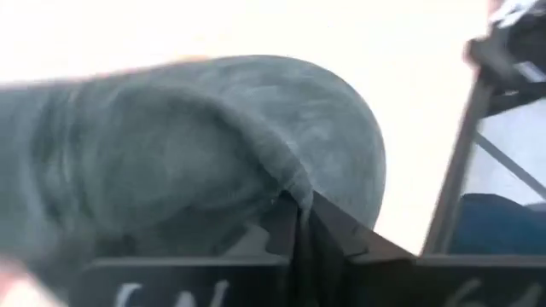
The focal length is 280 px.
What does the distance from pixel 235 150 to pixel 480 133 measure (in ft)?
0.774

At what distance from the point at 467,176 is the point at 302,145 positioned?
0.173 metres

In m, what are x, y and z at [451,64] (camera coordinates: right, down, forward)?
(0.160, -0.083, 0.248)

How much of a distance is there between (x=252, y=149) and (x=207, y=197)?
0.027 metres

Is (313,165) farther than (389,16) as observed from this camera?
No

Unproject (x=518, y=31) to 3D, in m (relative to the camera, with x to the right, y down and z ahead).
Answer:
(0.266, -0.137, 0.300)

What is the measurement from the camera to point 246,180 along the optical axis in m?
0.110

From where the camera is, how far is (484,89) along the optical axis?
0.255 meters

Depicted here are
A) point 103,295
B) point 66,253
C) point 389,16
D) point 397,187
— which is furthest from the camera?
point 389,16

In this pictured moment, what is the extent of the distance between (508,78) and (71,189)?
1.169ft

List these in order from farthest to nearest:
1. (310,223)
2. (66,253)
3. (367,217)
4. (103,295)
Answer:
(367,217)
(66,253)
(310,223)
(103,295)

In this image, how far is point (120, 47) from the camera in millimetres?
153

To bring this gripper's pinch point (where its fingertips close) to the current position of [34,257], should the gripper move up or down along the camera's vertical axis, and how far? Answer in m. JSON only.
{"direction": "down", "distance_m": 0.024}

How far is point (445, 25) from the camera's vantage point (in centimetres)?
25.9

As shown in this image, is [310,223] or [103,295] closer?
[103,295]

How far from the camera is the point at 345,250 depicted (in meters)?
0.061

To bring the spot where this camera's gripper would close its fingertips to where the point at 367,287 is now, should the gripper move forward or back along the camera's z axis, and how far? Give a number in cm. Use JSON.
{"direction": "back", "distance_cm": 6.0}

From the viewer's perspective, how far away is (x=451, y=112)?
233 mm

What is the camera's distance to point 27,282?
0.377 ft

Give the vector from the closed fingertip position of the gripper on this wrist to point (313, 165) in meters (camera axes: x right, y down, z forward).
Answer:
(0.007, -0.015, 0.017)

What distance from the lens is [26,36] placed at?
0.452 feet

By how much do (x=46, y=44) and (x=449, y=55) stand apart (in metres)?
0.299

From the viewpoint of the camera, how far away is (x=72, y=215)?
115mm

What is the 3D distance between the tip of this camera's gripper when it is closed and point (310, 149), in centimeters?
3.0

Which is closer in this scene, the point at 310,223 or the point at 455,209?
the point at 310,223

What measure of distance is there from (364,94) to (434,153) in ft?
0.243

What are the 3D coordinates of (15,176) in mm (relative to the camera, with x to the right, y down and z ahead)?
(-111, 9, 117)
